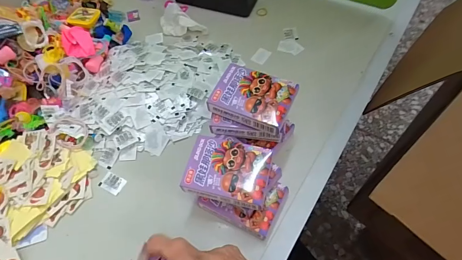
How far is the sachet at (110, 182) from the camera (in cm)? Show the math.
Edge pixels: (103, 177), (122, 189)
True size ≈ 3.0 cm
Size in pixels = √((122 - 103)² + (189 - 177)²) = 22 px
Focal length ≈ 300 px
Depth = focal length · true size / size in pixels = 300 · 3.0 / 22 = 40.9 cm
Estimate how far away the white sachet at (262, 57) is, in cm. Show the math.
Edge pixels: (266, 49), (255, 62)
True size ≈ 2.8 cm
Size in pixels = √((266 - 255)² + (62 - 49)²) = 17 px
Depth = focal length · true size / size in pixels = 300 · 2.8 / 17 = 49.4 cm
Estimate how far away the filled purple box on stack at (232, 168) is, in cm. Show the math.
Edge pixels: (187, 161), (270, 188)
True size ≈ 9.7 cm
Size in pixels = √((270 - 187)² + (188 - 161)²) = 87 px
Depth = focal length · true size / size in pixels = 300 · 9.7 / 87 = 33.4 cm
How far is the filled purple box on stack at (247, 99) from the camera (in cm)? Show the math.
Edge pixels: (216, 84), (288, 111)
True size ≈ 9.2 cm
Size in pixels = √((288 - 216)² + (111 - 84)²) = 77 px
Depth = focal length · true size / size in pixels = 300 · 9.2 / 77 = 35.8 cm
